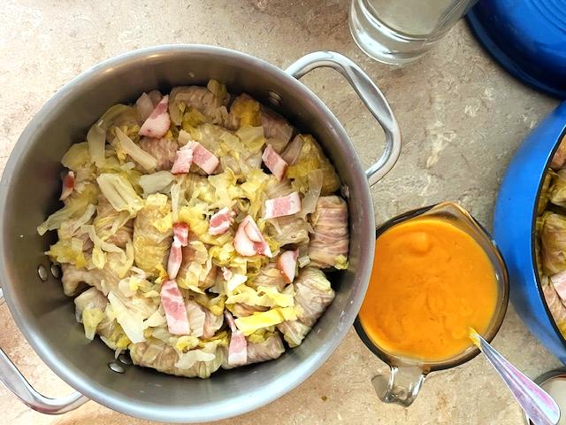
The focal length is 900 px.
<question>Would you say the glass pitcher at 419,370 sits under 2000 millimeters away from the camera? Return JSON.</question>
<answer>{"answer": true}</answer>
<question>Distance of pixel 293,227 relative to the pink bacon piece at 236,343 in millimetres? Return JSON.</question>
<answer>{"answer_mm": 114}</answer>
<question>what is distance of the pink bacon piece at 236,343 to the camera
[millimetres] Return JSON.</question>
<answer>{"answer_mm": 786}</answer>
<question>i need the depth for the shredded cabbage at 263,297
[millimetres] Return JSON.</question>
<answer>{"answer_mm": 787}</answer>
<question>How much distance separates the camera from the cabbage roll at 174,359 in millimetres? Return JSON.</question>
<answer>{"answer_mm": 795}</answer>
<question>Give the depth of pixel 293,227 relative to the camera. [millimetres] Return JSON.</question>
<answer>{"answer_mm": 799}</answer>
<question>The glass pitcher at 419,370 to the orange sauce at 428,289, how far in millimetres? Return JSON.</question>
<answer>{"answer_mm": 73}</answer>
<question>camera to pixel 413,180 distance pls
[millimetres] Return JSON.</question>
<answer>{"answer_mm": 878}</answer>
